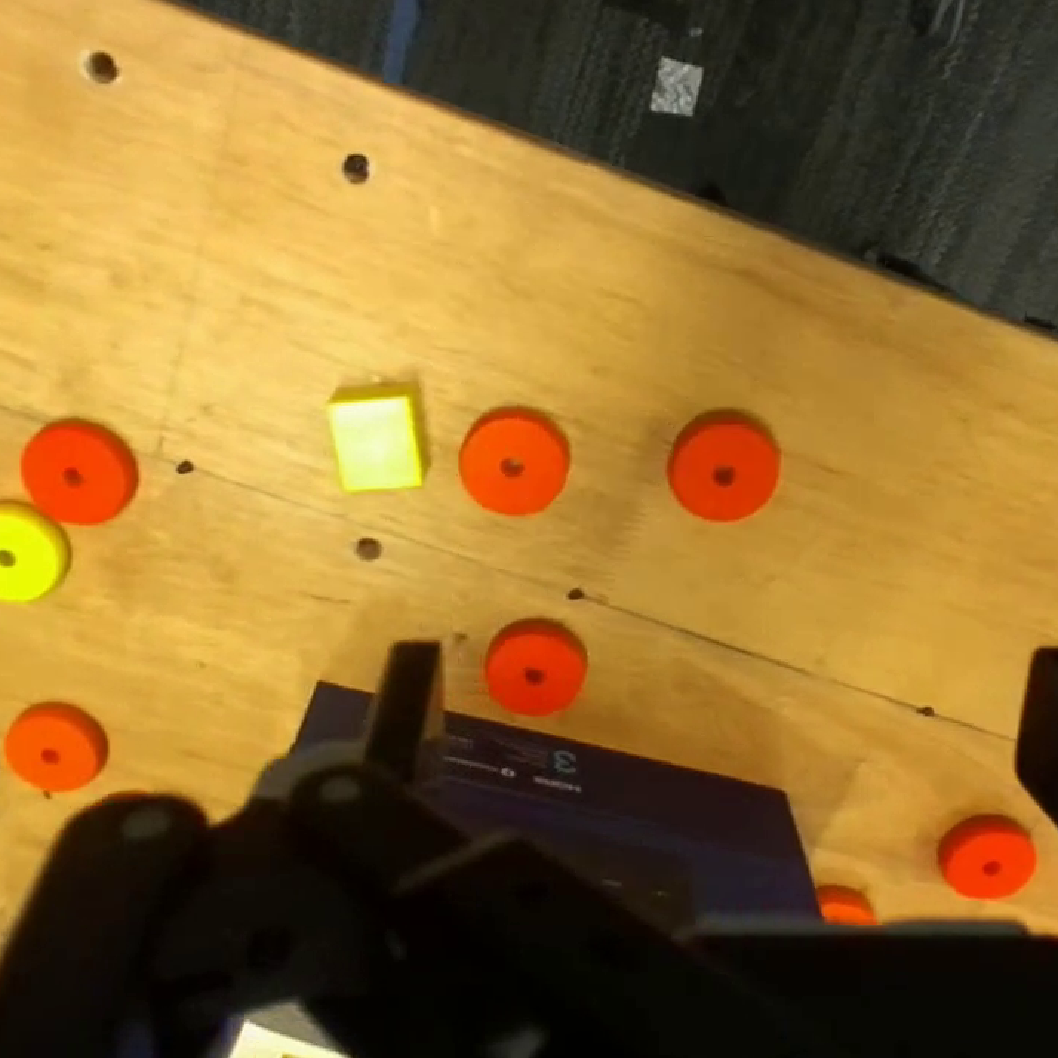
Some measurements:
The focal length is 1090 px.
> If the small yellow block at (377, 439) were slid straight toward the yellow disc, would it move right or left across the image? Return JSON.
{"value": "left"}
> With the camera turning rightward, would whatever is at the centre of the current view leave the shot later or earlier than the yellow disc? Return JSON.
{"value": "later"}
